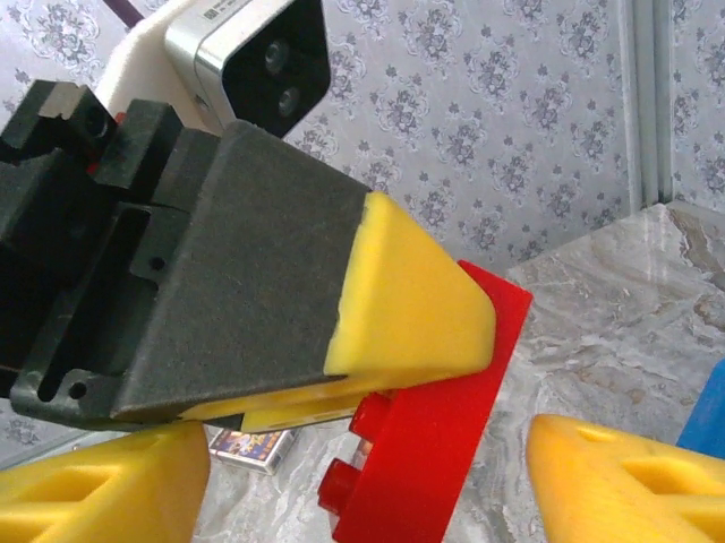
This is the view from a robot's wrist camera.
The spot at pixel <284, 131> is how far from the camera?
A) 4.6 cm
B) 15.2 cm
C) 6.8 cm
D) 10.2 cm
B)
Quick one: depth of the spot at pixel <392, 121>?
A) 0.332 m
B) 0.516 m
B)
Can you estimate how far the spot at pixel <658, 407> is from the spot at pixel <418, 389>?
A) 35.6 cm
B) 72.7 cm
A)
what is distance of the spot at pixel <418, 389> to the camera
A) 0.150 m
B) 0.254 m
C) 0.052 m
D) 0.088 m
D)
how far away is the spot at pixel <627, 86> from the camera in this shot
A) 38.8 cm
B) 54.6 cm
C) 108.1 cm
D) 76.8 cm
B)
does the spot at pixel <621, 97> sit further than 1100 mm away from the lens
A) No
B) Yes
A)
